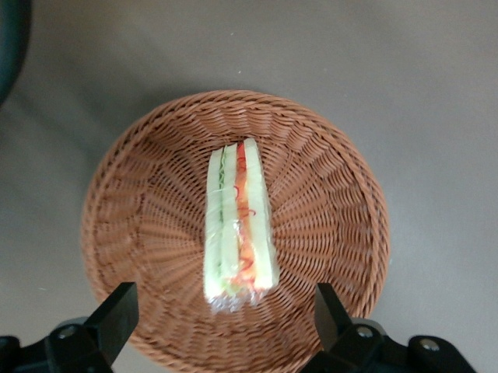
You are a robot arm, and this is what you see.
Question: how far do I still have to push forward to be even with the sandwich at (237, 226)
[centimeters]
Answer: 7.2 cm

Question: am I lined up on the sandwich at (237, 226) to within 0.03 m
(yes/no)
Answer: yes

